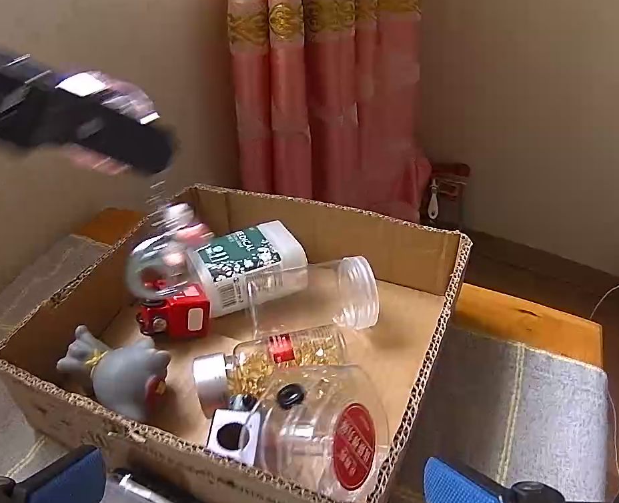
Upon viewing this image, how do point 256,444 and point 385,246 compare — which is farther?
point 385,246

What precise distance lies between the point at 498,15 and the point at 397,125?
0.44m

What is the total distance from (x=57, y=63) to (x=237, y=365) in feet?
1.33

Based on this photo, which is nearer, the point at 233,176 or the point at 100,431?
the point at 100,431

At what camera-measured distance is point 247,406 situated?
0.26 metres

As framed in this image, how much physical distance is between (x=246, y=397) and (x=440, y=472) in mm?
167

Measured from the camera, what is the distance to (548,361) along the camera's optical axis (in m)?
0.36

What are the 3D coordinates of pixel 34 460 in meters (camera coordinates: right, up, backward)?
(-0.192, -0.140, -0.285)

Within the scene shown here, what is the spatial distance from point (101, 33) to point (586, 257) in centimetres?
130.9

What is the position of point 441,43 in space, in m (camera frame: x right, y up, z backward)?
(0.343, 0.546, -1.174)

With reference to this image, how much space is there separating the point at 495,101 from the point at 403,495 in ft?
3.77

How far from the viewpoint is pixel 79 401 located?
0.24 meters

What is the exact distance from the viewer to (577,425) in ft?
1.01

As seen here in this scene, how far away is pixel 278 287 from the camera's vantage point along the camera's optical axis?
37.8 cm

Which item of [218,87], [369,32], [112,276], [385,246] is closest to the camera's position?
[112,276]

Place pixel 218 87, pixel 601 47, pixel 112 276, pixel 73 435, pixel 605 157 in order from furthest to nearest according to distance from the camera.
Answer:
pixel 605 157, pixel 601 47, pixel 218 87, pixel 112 276, pixel 73 435

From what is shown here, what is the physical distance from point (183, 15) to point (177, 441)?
0.61 metres

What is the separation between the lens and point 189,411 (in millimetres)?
308

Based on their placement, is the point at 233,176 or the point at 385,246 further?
the point at 233,176

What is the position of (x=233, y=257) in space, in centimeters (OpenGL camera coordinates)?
(-5.7, -0.4, -37.5)

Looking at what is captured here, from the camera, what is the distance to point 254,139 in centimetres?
74.6

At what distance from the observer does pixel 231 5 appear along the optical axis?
634 mm

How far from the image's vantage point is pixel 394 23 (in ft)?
2.97
